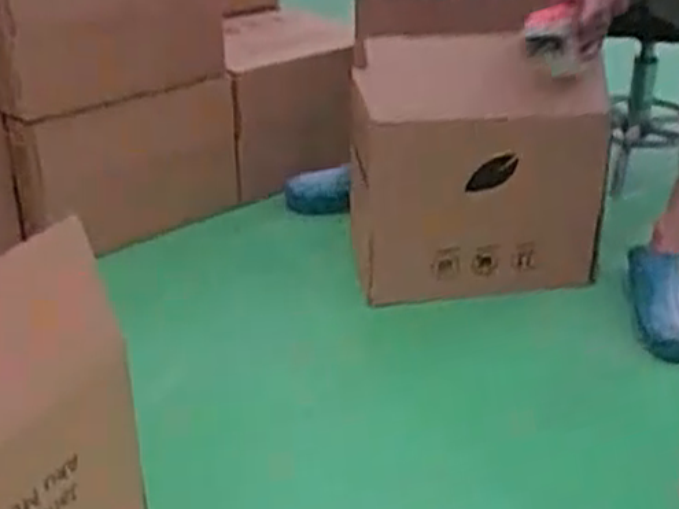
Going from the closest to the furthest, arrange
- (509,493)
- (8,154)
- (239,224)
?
(509,493) → (8,154) → (239,224)

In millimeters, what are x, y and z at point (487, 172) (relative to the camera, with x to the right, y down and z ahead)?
(217, -121, 1466)

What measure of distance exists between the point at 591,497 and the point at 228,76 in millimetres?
974

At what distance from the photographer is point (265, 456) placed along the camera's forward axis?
4.336 ft

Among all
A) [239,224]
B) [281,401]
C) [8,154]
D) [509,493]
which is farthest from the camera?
[239,224]

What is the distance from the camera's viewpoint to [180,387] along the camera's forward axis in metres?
1.419

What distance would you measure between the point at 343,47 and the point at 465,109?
1.641 feet

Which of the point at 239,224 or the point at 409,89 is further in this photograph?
the point at 239,224

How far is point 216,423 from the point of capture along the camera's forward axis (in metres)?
1.371

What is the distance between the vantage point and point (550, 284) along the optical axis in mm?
1662

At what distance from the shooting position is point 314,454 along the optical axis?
1.319 m

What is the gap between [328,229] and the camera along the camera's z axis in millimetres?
1783

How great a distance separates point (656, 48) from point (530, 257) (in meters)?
0.558

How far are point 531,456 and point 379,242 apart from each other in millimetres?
433

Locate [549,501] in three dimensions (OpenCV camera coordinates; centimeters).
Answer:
(25.3, 29.9, 119.7)

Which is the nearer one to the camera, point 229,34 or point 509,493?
point 509,493

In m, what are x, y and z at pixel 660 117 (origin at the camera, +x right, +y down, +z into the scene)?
(0.649, -0.279, 1.996)

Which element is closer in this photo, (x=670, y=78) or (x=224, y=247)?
(x=224, y=247)

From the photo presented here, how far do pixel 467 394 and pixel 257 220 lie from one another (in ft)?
1.908

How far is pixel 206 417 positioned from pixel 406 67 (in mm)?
563

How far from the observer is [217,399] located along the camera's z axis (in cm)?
140.1

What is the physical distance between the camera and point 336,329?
1.515 metres

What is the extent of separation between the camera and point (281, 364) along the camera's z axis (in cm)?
146.0
